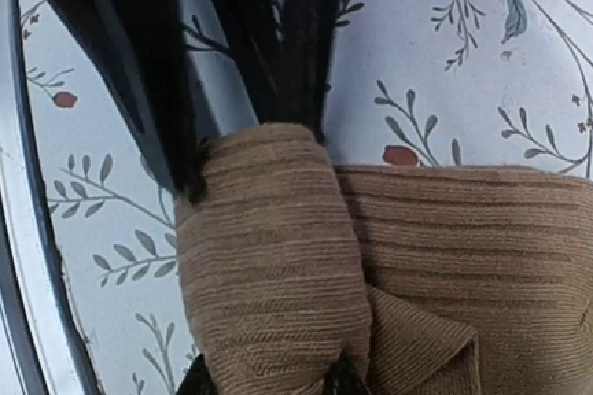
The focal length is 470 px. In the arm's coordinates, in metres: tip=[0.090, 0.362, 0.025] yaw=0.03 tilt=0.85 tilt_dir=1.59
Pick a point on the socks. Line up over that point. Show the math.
Socks: pixel (428, 258)
Where the gripper would land: (271, 365)
Offset right in the image ~ 0.041 m
Offset up in the image ~ 0.025 m
Image right, in the arm's axes = (cos(yaw), sin(yaw)) = (cos(0.03), sin(0.03)) = (1.000, 0.030)
Image up, in the arm's axes = (-sin(yaw), cos(yaw)) = (-0.030, 1.000)
Move = offset right * image right + offset up * image up = 0.041 * (1.000, 0.030) + 0.025 * (-0.030, 1.000) = (0.040, 0.026) m
Goal = tip + move = (0.090, 0.362) + (0.040, 0.026) = (0.130, 0.388) m
Length of the move = sqrt(0.040**2 + 0.026**2) = 0.048 m
Already lined up (within 0.02 m)? 0.048 >= 0.02, so no
